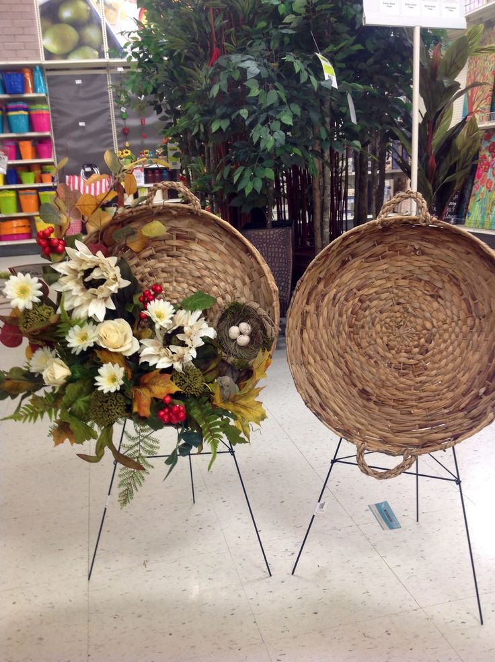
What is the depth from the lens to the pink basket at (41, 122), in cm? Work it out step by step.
Edges: (40, 109), (40, 133)
Physical size parallel to the image plane ~ 26.2 cm
Apparent size = 133 - 109 = 24 px
Focal length ~ 610 px
Depth = focal length * physical size / apparent size = 610 * 26.2 / 24 = 665.9 cm
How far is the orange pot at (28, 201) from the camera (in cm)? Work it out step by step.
Edges: (28, 189), (28, 213)
Physical size parallel to the image plane ~ 27.3 cm
Apparent size = 213 - 189 = 24 px
Depth = focal length * physical size / apparent size = 610 * 27.3 / 24 = 693.9 cm
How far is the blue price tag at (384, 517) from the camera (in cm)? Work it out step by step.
Edges: (377, 502), (393, 530)
Physical size parallel to the image plane ~ 9.1 cm
Apparent size = sqrt((393 - 377)**2 + (530 - 502)**2) = 32 px
Depth = focal length * physical size / apparent size = 610 * 9.1 / 32 = 173.5 cm
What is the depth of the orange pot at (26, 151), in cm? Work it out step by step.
Edges: (26, 139), (26, 160)
Physical size parallel to the image plane ~ 22.5 cm
Apparent size = 160 - 139 = 21 px
Depth = focal length * physical size / apparent size = 610 * 22.5 / 21 = 653.6 cm
